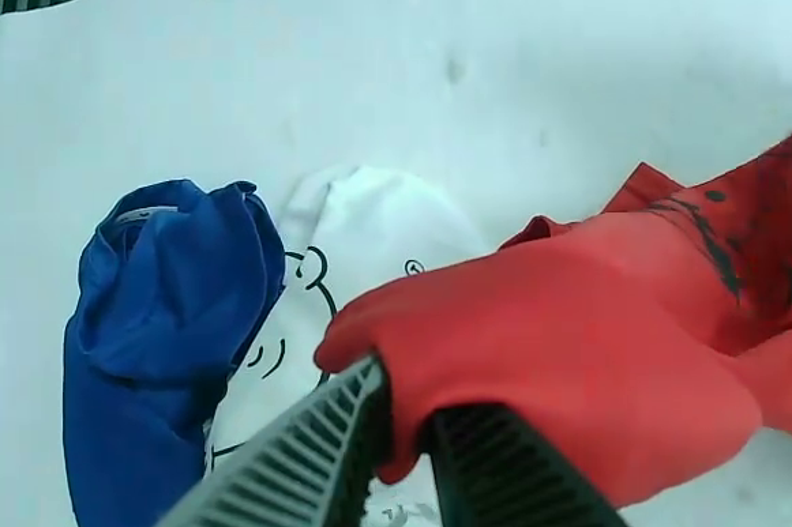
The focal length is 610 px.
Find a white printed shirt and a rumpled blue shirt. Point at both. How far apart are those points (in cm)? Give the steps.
White printed shirt: at (364, 230), depth ≈ 32.0 cm
Rumpled blue shirt: at (160, 339), depth ≈ 33.0 cm
Gap across the image ≈ 12.5 cm
Depth gap = 33.0 − 32.0 = 1.0 cm
Total distance = √(gap across the image² + depth gap²) = √(12.5² + 1.0²) = 12.5 cm
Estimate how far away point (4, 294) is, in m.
0.44
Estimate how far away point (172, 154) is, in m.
0.43
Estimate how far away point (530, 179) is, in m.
0.35
